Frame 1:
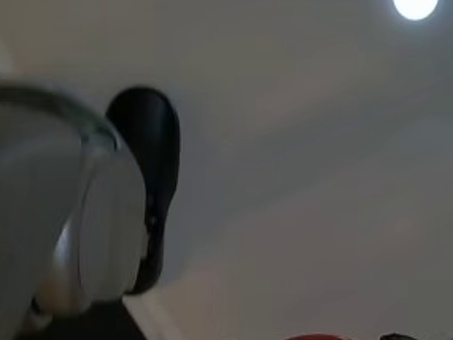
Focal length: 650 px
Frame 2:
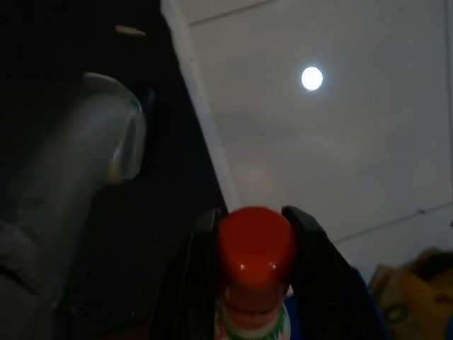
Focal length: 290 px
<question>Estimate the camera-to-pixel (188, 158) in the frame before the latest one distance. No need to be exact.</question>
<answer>62 cm</answer>
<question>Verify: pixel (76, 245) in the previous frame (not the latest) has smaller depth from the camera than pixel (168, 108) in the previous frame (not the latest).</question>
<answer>yes</answer>
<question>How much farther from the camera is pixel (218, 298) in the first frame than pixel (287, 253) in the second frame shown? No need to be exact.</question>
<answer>56 cm</answer>
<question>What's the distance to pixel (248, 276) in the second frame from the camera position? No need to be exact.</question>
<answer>8 cm</answer>
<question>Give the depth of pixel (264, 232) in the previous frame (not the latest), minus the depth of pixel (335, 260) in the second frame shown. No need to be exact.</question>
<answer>56 cm</answer>
